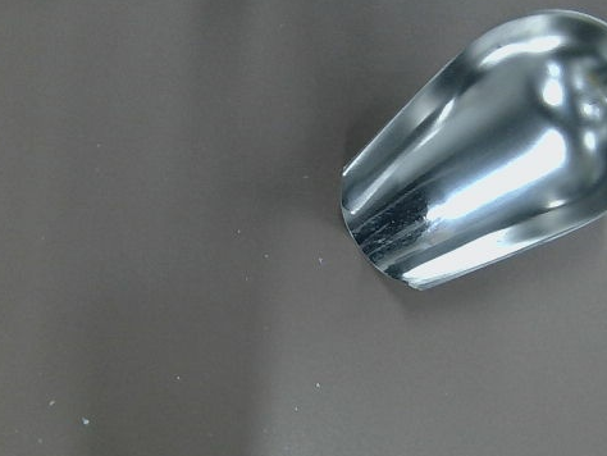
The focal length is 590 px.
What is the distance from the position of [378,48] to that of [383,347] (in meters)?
0.151

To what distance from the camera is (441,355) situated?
0.293 meters

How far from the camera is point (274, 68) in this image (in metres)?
0.302

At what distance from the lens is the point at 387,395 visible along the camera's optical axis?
0.963 feet

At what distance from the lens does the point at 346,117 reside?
30.0cm

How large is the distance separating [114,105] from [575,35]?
0.723 ft

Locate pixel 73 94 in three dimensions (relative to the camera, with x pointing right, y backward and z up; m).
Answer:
(-0.115, -0.306, 0.067)

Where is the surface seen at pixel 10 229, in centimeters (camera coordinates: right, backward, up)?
(-14.6, -30.4, -0.1)

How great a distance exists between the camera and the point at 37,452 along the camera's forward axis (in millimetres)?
299

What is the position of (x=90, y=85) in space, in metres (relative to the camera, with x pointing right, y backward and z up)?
(-0.107, -0.305, 0.071)

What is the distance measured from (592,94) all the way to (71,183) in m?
0.253

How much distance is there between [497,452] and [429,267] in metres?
0.103

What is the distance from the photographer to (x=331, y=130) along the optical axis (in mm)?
300

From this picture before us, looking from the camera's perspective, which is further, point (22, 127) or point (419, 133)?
point (22, 127)

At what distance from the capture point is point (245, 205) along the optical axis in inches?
11.81

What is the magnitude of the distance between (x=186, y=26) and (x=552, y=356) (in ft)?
0.815

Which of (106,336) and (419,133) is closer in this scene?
(419,133)

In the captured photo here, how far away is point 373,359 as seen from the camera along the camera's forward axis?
0.966 ft

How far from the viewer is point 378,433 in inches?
11.53

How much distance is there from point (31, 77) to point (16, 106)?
0.055 ft
